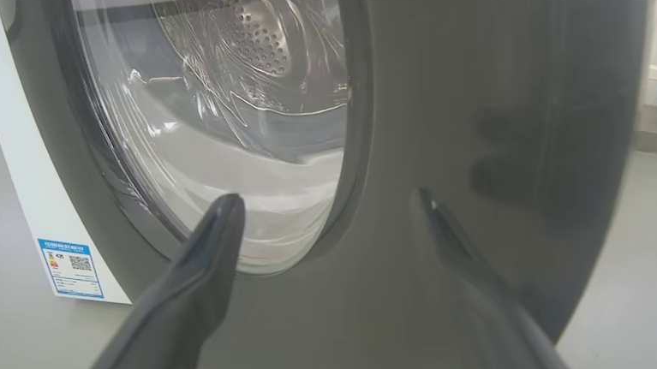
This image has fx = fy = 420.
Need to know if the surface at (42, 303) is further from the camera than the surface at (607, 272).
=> Nope
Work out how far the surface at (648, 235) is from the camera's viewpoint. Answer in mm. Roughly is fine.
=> 894 millimetres
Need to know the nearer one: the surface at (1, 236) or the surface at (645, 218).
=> The surface at (1, 236)
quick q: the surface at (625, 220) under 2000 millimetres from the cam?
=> Yep
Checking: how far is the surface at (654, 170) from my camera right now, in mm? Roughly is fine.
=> 1118 millimetres
